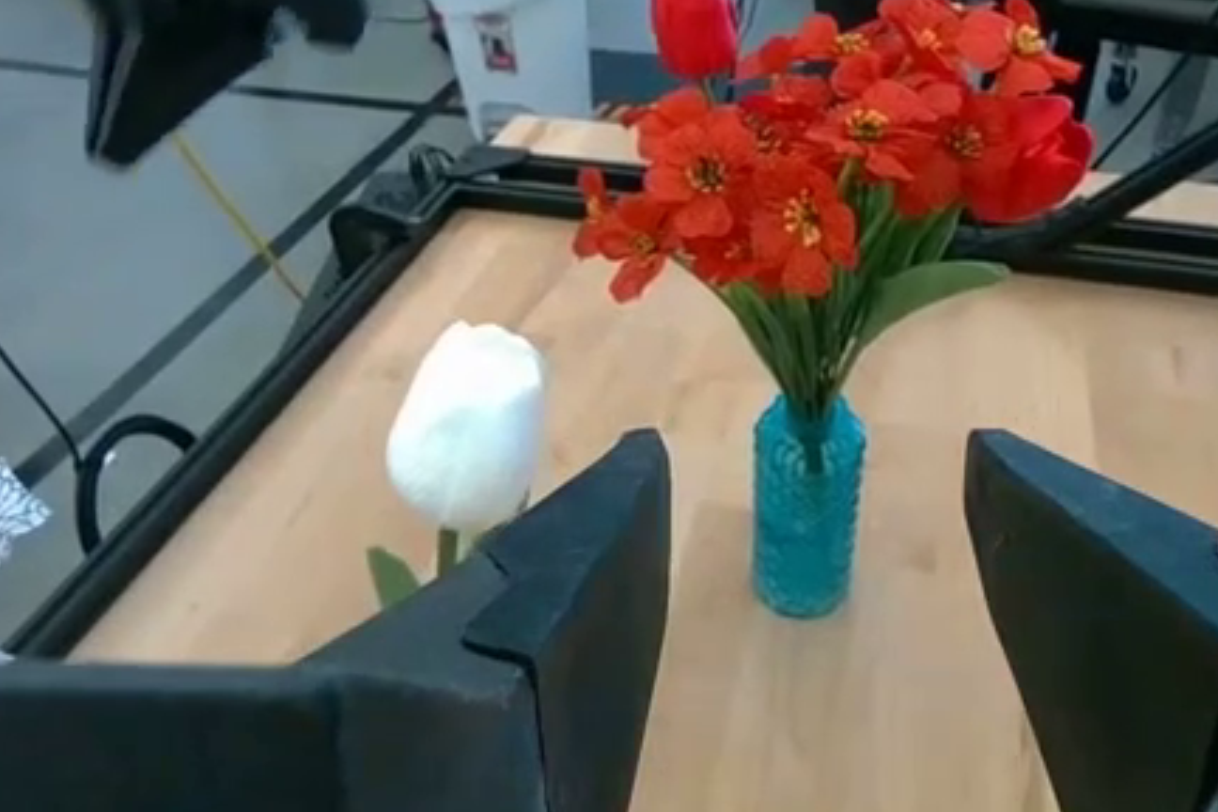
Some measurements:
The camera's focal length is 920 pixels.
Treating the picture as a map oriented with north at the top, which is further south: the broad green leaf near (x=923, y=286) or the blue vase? The blue vase
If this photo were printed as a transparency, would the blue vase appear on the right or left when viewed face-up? Right
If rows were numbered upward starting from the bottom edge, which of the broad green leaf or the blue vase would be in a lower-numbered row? The blue vase
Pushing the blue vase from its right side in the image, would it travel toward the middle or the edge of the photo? The middle
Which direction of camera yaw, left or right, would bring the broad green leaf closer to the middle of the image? Right
